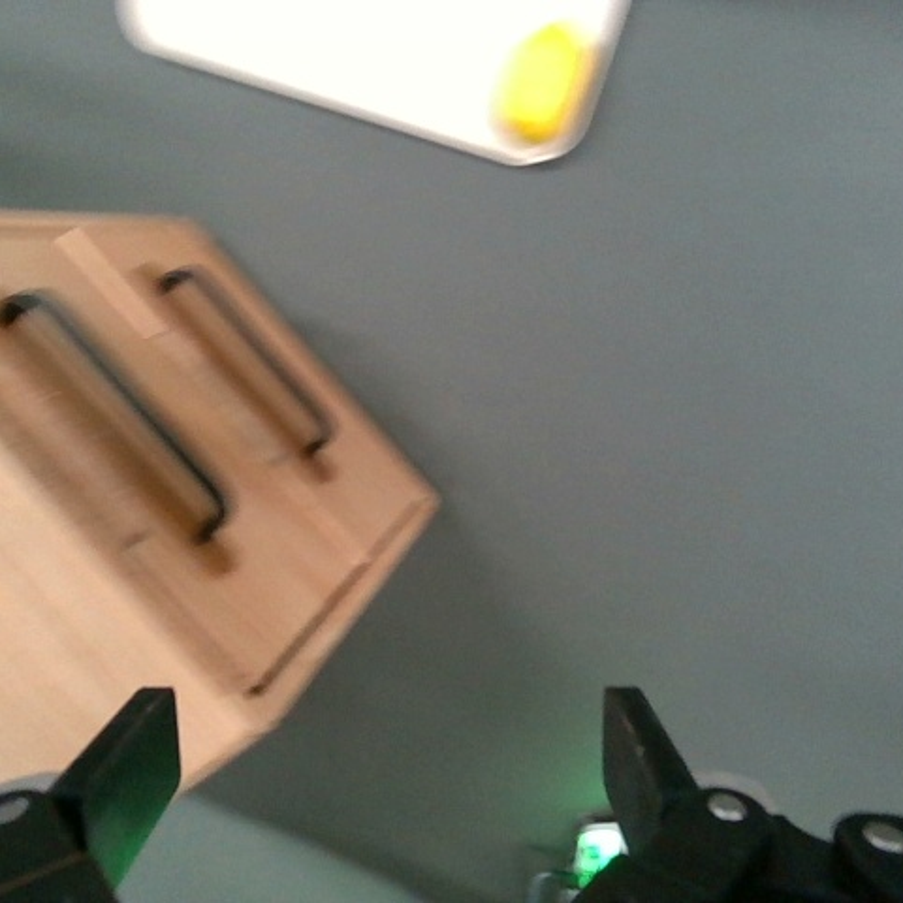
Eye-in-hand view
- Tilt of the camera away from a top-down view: 23 degrees
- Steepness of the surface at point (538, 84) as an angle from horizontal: 17 degrees
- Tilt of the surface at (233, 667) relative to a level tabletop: 90 degrees
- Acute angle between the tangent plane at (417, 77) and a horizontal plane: 1 degree
